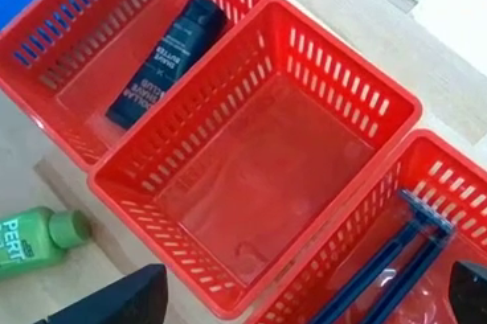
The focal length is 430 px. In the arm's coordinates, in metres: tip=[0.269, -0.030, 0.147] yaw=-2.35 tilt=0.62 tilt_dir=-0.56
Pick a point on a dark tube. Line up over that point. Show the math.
Dark tube: pixel (155, 64)
Spot straight below the gripper: (333, 305)
Error right in the picture ≈ -0.114 m
Error up in the picture ≈ 0.158 m
Picture right, in the arm's axes = (cos(yaw), sin(yaw)) = (cos(-2.35), sin(-2.35)) = (-0.703, -0.711)
Picture up, in the arm's axes = (-sin(yaw), cos(yaw)) = (0.711, -0.703)
Move = error right · picture right + error up · picture up = -0.114 · (-0.703, -0.711) + 0.158 · (0.711, -0.703) = (0.192, -0.030) m
Goal = tip + move = (0.269, -0.030) + (0.192, -0.030) = (0.461, -0.060) m
Distance to move = √(0.192² + (-0.030)²) = 0.194 m
Already lined up (within 0.02 m)? 0.194 ≥ 0.02, so no
